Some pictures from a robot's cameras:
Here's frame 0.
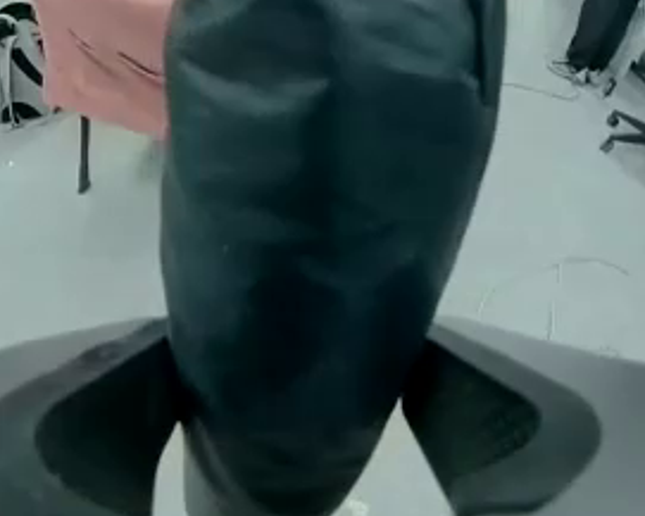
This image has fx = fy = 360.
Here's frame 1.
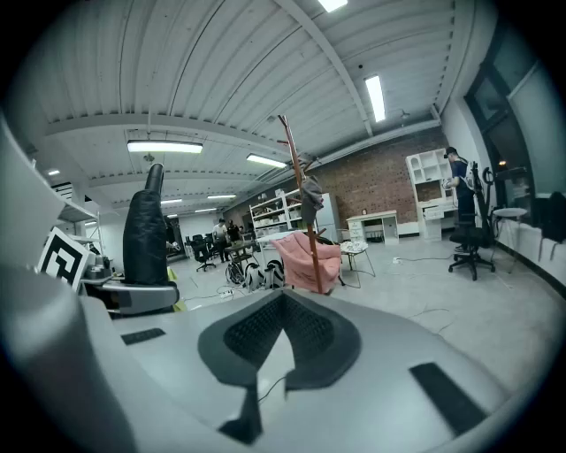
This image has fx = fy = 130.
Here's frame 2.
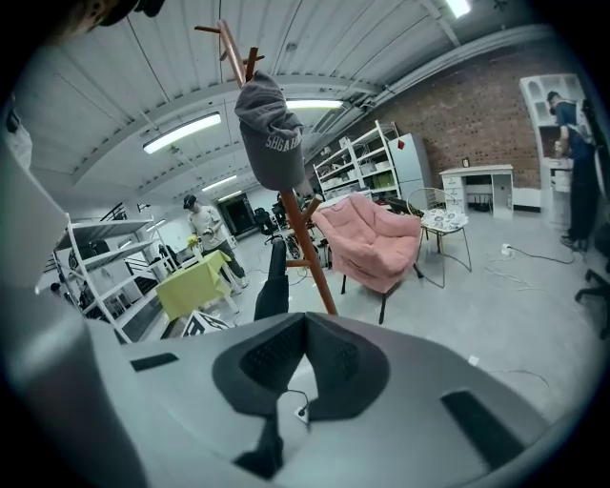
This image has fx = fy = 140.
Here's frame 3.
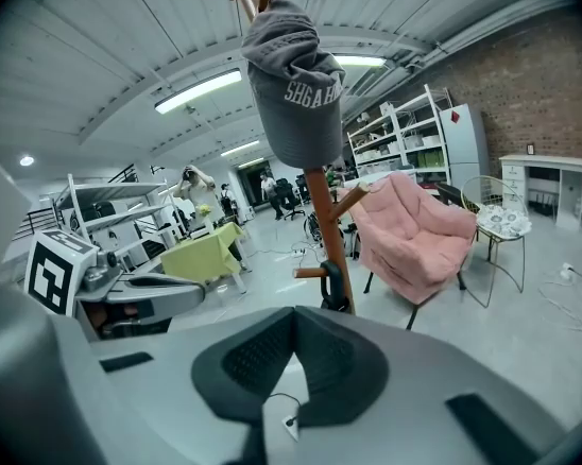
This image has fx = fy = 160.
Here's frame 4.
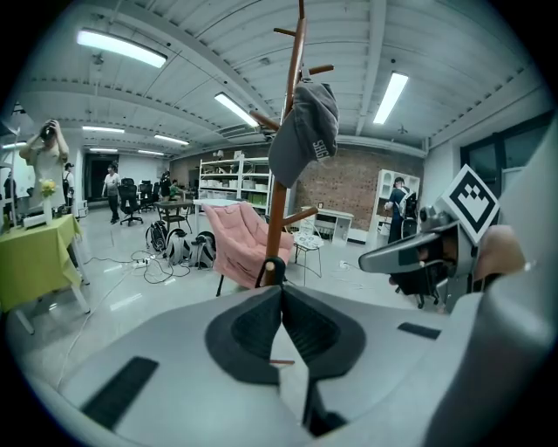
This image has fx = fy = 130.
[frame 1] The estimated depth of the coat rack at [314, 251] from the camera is 0.738 metres.
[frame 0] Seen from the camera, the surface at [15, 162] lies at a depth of 0.901 metres.
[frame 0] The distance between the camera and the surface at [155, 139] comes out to 1.062 metres.
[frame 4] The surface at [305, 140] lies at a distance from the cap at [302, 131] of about 0.016 metres.
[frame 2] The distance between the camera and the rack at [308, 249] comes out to 0.358 metres.
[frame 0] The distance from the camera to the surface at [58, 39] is 0.532 metres.
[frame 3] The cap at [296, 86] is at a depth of 0.133 metres.
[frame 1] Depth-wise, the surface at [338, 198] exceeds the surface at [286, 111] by 1.819 metres.
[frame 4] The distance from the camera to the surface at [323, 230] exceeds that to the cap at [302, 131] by 2.966 metres.
